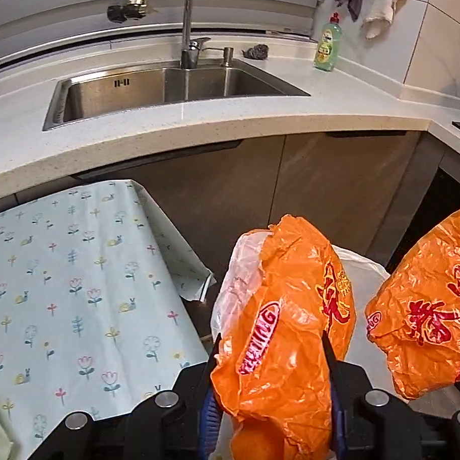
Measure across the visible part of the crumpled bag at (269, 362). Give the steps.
Real size ≈ 3.5 cm
Edges: (217, 352), (329, 375)
Size in pixels = √((329 − 217)² + (375 − 352)²) = 114 px
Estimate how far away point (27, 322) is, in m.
0.247
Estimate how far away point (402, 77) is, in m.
0.793
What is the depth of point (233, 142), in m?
0.518
